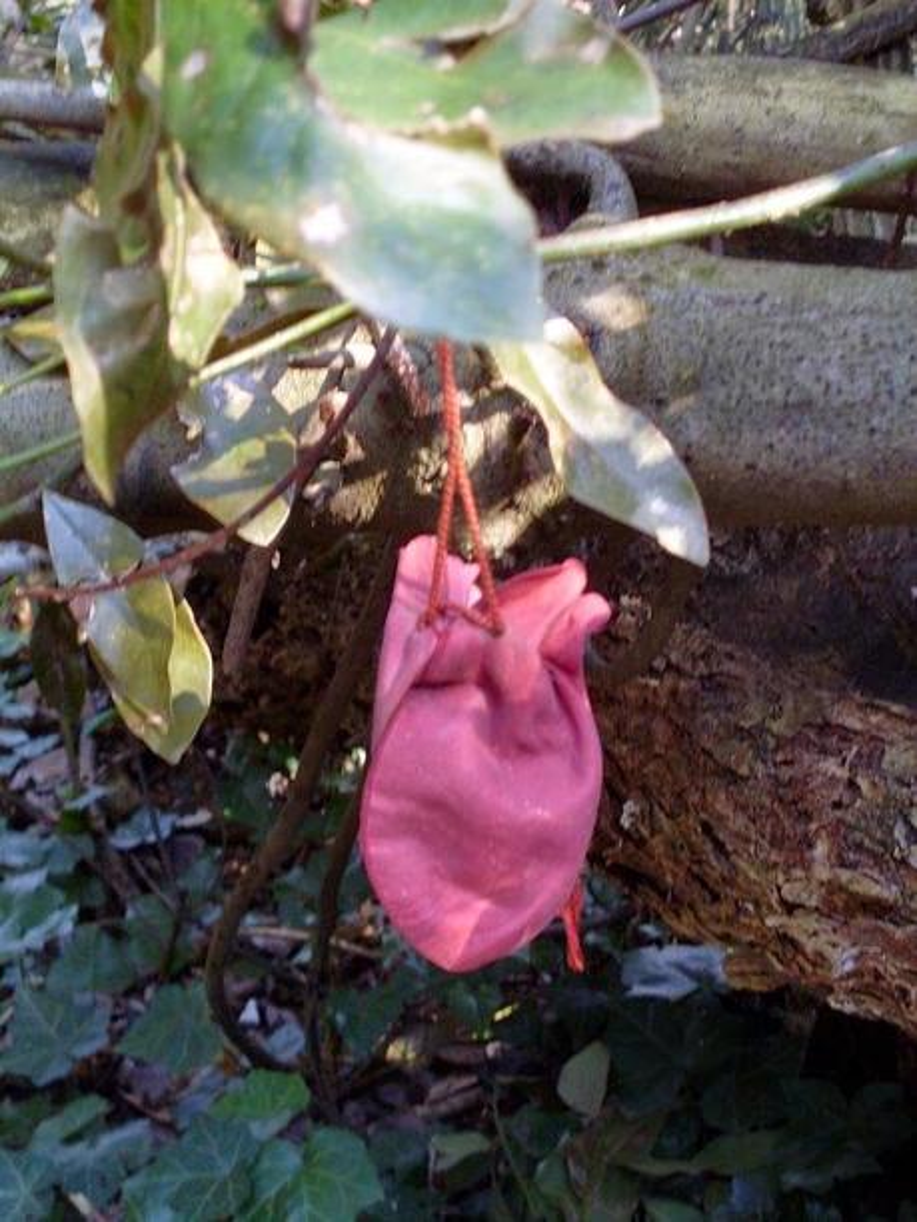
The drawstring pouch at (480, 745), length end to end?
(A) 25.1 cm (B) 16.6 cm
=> B
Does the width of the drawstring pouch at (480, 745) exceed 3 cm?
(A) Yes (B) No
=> A
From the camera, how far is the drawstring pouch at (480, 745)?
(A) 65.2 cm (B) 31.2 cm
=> A
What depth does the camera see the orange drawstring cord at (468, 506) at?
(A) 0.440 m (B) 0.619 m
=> B
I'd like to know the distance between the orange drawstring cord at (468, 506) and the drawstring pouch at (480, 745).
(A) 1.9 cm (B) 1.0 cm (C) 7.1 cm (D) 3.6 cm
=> C
